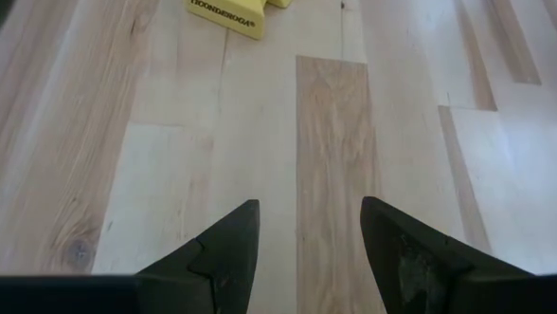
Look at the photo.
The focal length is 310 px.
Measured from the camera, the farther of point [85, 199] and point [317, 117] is point [317, 117].
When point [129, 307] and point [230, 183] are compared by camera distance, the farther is point [230, 183].
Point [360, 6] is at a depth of 0.215 m.
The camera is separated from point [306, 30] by 0.199 m.
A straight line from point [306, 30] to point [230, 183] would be 0.114 m long.
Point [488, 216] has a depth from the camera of 0.164 m.
